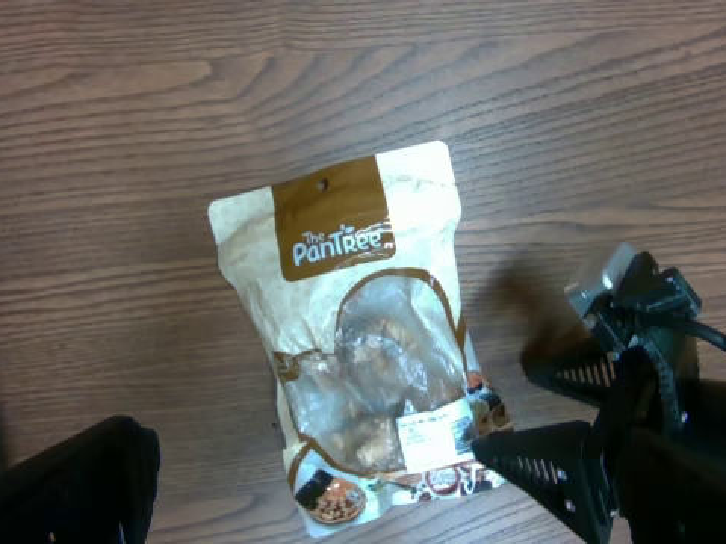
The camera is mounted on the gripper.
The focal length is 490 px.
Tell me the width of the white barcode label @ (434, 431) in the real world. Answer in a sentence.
The physical width of the white barcode label @ (434, 431) comes out to 4.6 cm.
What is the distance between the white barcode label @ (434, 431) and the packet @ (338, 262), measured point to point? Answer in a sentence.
The distance from the white barcode label @ (434, 431) to the packet @ (338, 262) is 11.9 cm.
